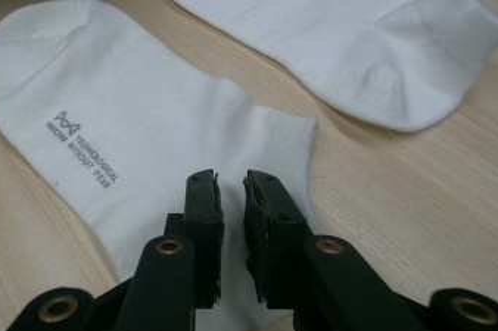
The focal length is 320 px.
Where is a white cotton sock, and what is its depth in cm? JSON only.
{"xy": [117, 119], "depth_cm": 14.1}
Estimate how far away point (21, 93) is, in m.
0.154
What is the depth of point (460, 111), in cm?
12.6
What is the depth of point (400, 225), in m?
0.110
